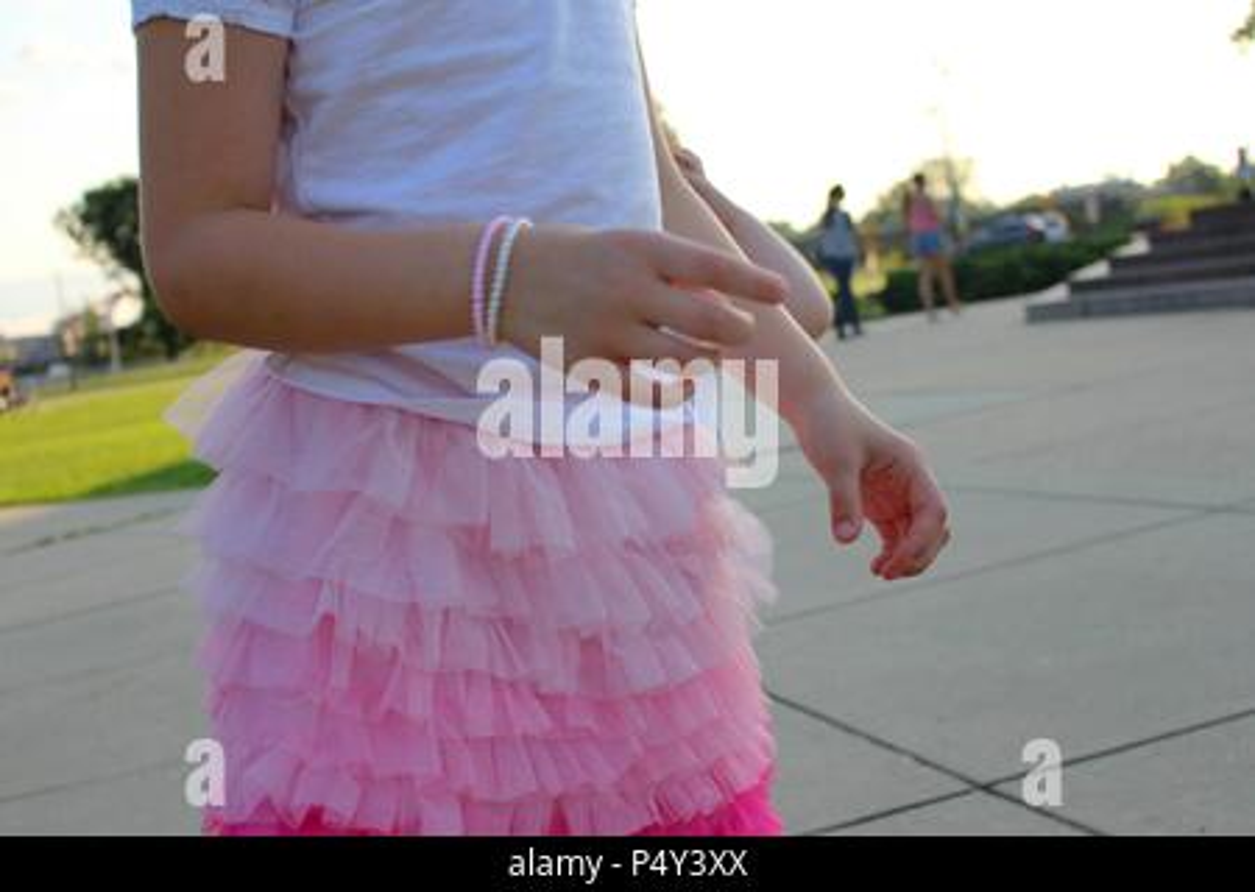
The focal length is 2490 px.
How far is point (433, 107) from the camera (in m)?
1.14
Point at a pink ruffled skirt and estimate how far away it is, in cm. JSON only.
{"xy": [469, 628], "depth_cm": 113.5}
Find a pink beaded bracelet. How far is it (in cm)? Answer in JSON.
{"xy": [483, 277], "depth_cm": 101.7}
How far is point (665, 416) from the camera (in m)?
1.22
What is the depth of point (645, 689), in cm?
117.7
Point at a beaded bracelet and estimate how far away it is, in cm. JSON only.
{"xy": [503, 277], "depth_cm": 101.2}
